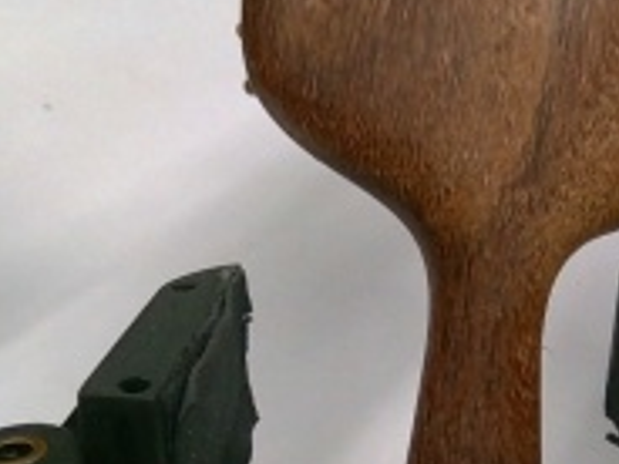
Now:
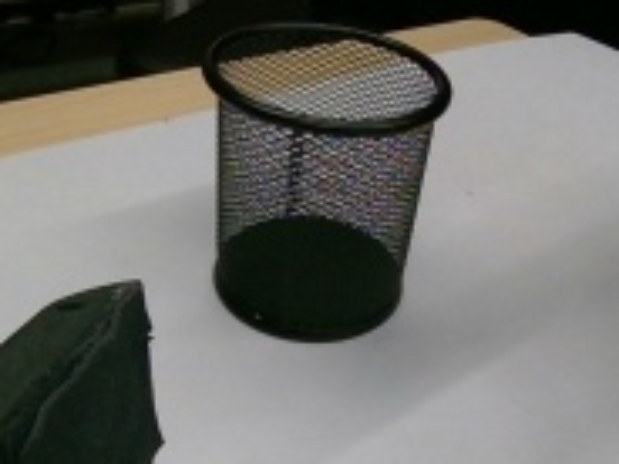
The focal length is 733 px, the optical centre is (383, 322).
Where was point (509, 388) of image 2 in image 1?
[56, 358]
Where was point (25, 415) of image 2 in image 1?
on the gripper
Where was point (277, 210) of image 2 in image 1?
out of view
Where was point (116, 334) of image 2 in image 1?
on the gripper
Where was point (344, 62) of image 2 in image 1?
out of view
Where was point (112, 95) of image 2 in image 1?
out of view
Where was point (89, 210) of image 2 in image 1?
out of view
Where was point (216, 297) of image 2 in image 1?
out of view
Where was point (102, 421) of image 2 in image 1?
on the gripper
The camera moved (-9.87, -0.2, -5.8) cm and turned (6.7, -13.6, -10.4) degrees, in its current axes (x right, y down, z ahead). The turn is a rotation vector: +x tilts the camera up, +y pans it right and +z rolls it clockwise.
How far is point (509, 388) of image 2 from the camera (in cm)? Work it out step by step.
Match in image 1: (56, 358)
Lens distortion: small
With the camera's turn undone = (56, 358) rotated by (-6.7, 13.6, 10.4) degrees = (237, 398)
Shift in x = 237 − 509 = -272 px
Pixels from centre = 237 − 383 = -146 px
Depth = (focal length × move right − pixels from centre × move ahead) ÷ shift = (733 × (-9.87) − (-146) × (-5.8)) ÷ (-272) = (-7234.71 − 846.8) ÷ (-272) = -8081.51 ÷ (-272) = 29.7 cm
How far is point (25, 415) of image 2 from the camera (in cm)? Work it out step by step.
Match in image 1: it moves with the camera, so can't triangulate
Estimated depth ≈ 7.0 cm
